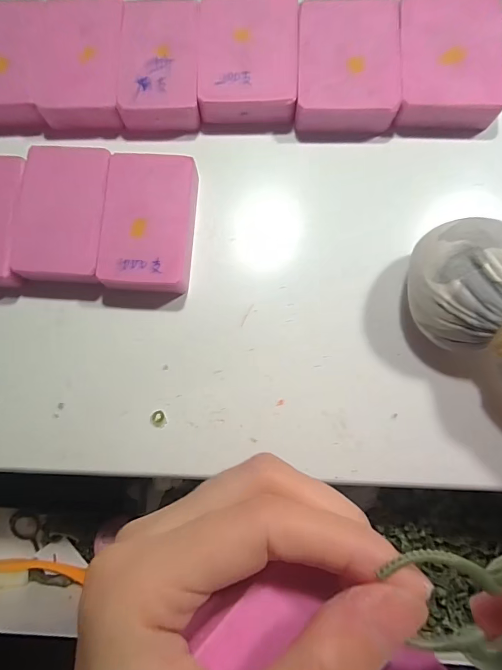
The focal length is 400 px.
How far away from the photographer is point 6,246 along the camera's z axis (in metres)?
0.203

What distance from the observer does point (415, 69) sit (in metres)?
0.213

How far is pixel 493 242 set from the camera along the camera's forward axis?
173mm

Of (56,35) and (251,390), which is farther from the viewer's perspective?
(56,35)

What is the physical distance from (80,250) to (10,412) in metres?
0.094

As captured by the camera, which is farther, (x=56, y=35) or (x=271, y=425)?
(x=56, y=35)

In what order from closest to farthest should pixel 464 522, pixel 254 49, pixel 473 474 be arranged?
pixel 473 474, pixel 254 49, pixel 464 522

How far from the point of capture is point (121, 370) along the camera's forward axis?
209 mm

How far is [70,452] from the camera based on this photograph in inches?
7.92

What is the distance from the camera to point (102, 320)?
21.3cm

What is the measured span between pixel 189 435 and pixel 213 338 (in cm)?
5.1

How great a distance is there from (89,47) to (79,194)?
0.088 meters

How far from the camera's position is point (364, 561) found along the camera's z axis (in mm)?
95

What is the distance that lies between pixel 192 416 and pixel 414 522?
5.85 inches

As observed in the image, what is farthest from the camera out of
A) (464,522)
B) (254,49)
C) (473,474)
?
(464,522)

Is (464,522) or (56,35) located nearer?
(56,35)

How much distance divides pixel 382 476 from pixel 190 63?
237 mm

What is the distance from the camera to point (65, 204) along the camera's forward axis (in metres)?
0.206

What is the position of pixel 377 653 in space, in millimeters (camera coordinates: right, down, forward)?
(27, 69, 85)

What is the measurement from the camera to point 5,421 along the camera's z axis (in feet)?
0.673

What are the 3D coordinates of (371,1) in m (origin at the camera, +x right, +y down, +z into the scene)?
(0.065, -0.181, 0.222)

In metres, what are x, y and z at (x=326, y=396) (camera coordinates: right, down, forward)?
(0.039, 0.032, 0.203)

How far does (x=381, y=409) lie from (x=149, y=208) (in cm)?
15.6
